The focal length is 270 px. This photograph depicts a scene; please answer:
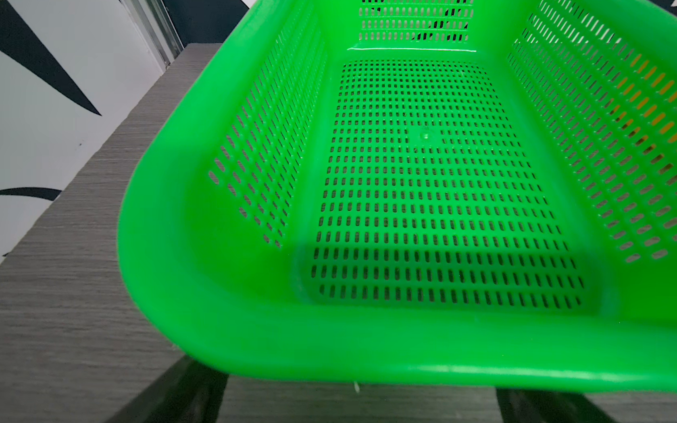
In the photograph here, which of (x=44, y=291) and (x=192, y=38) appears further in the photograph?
(x=192, y=38)

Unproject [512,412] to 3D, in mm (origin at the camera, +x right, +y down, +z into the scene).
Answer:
(54, 58, 84)

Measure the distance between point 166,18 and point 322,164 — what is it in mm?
345

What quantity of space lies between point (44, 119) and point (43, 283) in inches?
7.86

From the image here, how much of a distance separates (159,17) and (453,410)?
19.90 inches

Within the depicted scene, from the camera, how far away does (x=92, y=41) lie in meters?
0.327

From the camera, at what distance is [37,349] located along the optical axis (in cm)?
15.9

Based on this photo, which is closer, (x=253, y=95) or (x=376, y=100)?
(x=253, y=95)

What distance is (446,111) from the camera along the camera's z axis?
25.7 cm

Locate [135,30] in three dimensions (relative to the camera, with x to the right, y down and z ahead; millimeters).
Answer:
(-271, -228, 364)

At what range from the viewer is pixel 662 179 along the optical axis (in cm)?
13.7

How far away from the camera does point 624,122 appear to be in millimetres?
158

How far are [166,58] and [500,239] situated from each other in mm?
473

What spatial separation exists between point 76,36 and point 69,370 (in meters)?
0.342

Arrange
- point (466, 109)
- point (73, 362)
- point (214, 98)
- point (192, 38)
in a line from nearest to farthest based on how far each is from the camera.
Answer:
point (214, 98) → point (73, 362) → point (466, 109) → point (192, 38)

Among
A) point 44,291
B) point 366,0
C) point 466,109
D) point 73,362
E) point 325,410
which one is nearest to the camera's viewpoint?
point 325,410

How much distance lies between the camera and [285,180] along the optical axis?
174 mm

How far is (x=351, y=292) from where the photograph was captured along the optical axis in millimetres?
164

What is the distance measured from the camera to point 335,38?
1.019 ft

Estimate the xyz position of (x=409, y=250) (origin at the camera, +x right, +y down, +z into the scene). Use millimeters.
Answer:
(47, 23, 175)

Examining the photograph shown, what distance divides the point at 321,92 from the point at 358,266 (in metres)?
0.177

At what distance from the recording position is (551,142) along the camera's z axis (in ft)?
0.713

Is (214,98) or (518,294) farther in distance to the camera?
(518,294)
